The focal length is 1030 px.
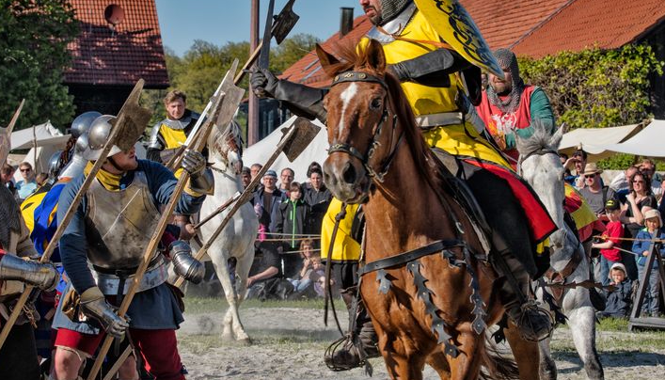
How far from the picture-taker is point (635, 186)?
542 inches

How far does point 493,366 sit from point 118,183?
2.35 m

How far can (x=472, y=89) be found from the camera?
223 inches

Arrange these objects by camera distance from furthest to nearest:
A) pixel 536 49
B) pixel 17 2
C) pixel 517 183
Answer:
pixel 17 2, pixel 536 49, pixel 517 183

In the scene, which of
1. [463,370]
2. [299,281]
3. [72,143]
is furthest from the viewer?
[299,281]

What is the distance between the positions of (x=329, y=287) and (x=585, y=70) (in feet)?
64.6

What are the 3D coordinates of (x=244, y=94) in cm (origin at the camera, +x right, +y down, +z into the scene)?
(-50, -54, 583)

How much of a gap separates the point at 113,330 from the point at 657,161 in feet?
61.0

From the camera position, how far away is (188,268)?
5.57m

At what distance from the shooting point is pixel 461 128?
5.68 m

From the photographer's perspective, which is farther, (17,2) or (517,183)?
(17,2)

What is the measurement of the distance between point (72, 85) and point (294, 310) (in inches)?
1207

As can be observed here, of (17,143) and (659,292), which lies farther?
(17,143)

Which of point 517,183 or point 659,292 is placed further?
point 659,292

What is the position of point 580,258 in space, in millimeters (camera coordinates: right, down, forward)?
(1754, 481, 7194)

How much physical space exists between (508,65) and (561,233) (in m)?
1.20

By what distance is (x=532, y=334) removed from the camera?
5.33 meters

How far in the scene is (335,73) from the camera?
4.85 metres

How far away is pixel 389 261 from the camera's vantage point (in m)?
4.82

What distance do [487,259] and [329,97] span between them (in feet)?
3.95

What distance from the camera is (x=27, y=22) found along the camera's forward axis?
34.2 meters

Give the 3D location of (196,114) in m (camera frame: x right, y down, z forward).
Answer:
(-1.35, -0.75, 10.23)

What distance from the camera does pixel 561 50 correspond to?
2587cm
